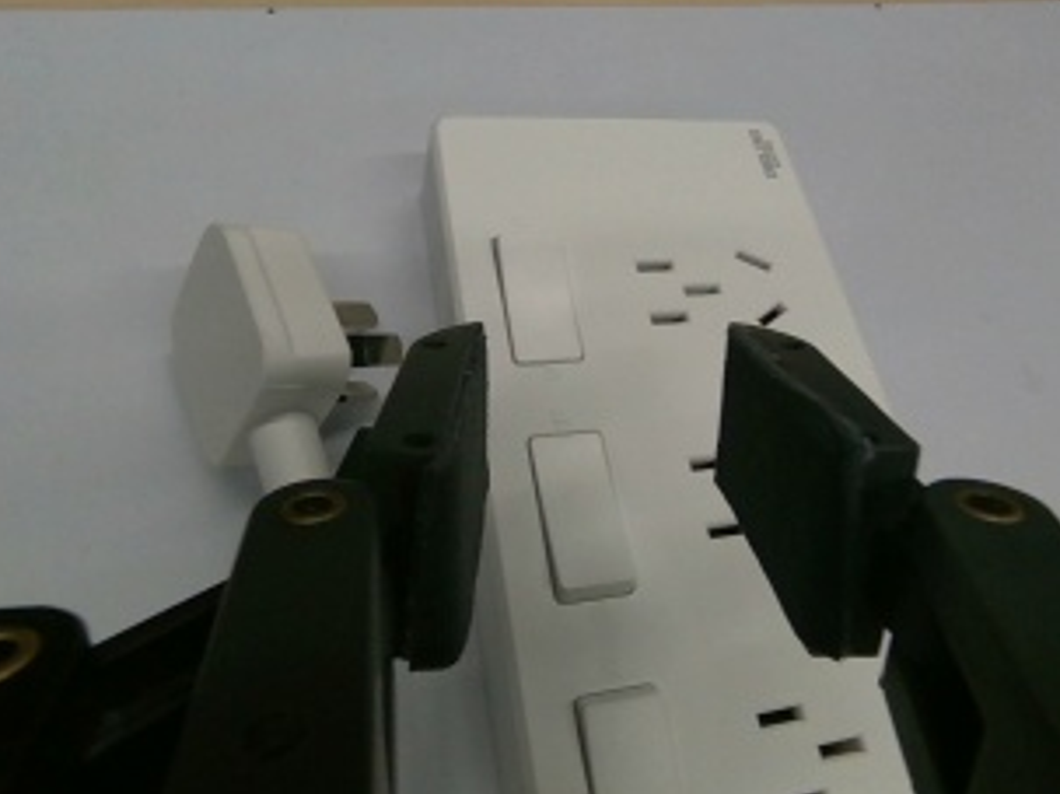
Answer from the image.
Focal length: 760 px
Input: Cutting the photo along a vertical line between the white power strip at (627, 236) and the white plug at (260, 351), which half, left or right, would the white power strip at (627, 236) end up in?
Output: right
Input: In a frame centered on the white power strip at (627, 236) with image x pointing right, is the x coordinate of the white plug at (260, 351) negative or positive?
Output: negative
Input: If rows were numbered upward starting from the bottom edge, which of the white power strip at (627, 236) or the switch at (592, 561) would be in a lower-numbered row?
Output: the switch
